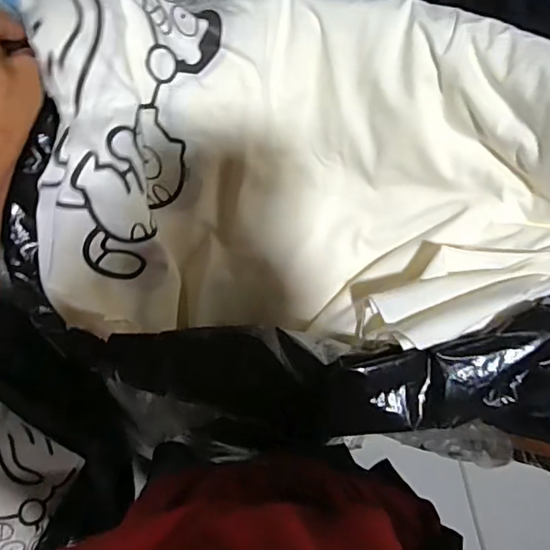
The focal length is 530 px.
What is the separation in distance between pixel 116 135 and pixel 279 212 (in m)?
0.196

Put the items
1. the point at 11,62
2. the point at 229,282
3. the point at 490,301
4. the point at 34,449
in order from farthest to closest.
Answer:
the point at 34,449
the point at 229,282
the point at 490,301
the point at 11,62

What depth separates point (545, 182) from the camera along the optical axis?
1.466ft

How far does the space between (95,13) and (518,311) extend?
42.0cm

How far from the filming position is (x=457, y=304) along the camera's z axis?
1.493ft

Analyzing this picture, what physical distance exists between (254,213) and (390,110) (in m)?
0.168

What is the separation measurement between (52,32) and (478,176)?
38.7cm

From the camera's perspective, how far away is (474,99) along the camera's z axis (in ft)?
1.457

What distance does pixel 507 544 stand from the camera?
1450 millimetres

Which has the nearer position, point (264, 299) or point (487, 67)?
point (487, 67)

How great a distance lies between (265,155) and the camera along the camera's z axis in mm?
539

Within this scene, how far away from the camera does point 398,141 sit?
19.96 inches

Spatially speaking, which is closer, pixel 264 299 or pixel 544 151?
pixel 544 151

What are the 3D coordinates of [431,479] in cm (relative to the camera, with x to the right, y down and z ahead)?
(42.3, 55.8, 153.9)

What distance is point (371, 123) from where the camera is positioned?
19.89 inches

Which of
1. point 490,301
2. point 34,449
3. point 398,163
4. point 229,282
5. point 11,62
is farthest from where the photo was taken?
point 34,449

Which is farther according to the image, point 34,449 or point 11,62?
point 34,449

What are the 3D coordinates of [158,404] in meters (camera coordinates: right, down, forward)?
(-0.149, 0.160, 0.664)

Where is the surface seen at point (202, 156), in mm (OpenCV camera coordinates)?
(-72, -116, 505)

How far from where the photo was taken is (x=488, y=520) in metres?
1.479

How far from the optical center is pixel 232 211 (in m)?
0.553

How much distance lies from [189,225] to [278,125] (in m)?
0.136
